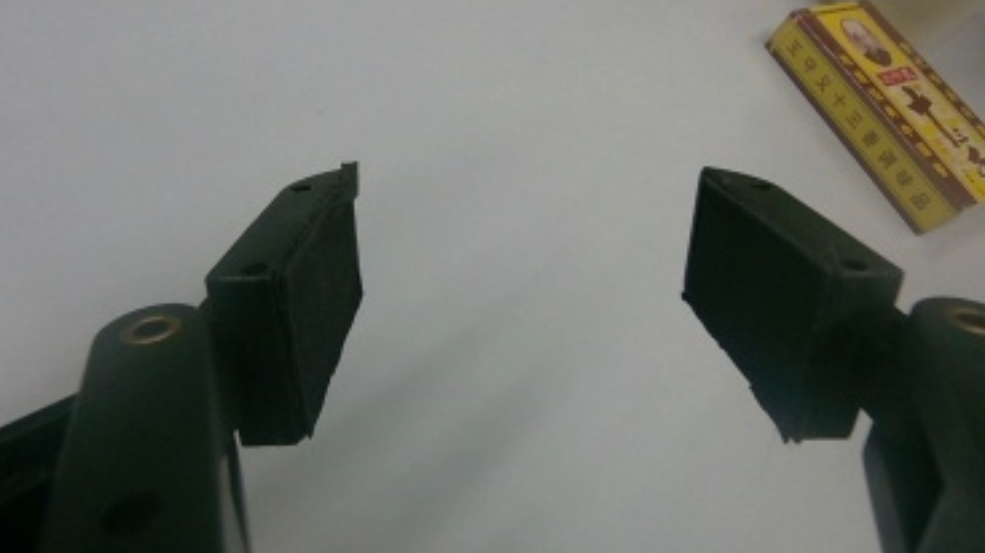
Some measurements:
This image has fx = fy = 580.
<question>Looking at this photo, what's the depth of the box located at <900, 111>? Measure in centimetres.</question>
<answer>26.3 cm from the camera.</answer>
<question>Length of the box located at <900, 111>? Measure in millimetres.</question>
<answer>It's 118 mm long.</answer>
